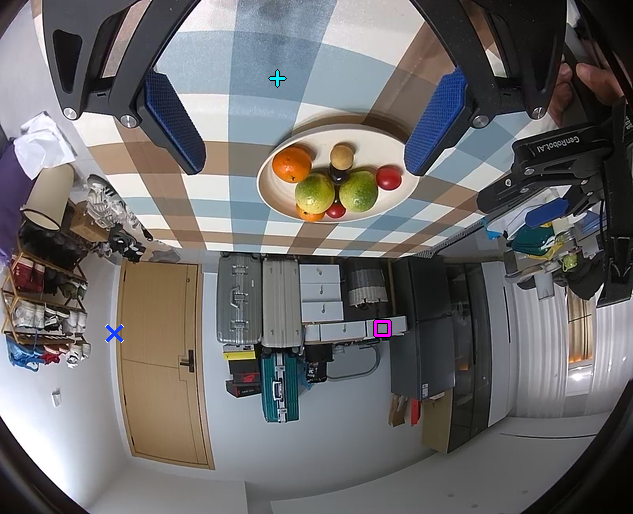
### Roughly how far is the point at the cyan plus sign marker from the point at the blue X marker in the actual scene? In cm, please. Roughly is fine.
266 centimeters

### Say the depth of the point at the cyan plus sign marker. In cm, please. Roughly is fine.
17 centimeters

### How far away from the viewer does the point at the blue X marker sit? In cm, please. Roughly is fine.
173 centimeters

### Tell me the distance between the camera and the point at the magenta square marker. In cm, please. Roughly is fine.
189 centimeters

